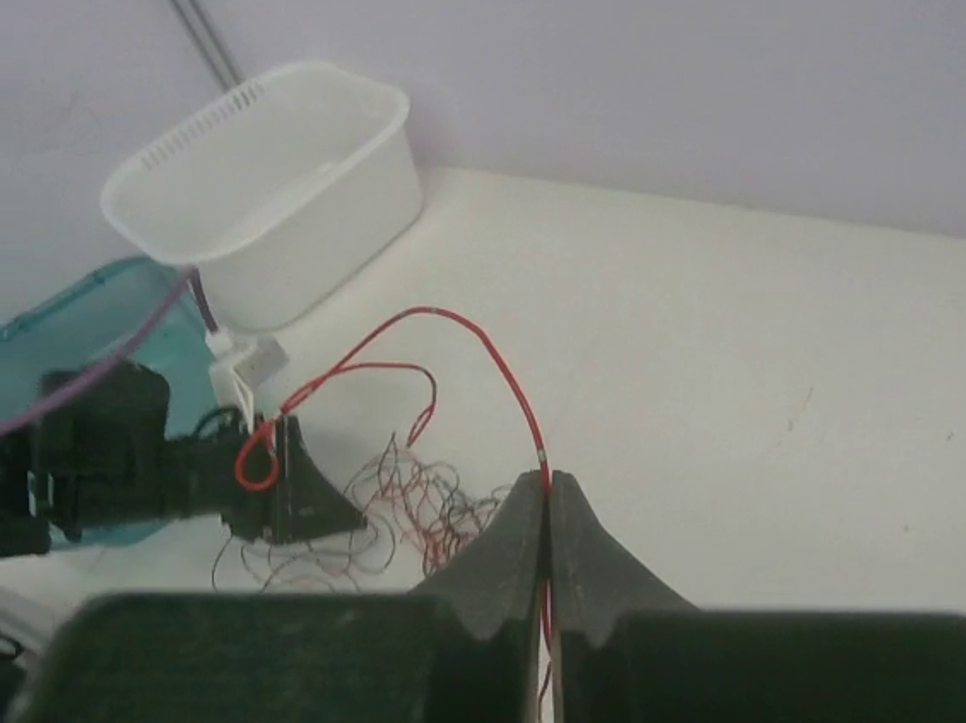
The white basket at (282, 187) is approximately 325 mm in width.
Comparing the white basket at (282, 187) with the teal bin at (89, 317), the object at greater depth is the white basket.
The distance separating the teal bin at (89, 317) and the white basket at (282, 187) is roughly 307 mm.
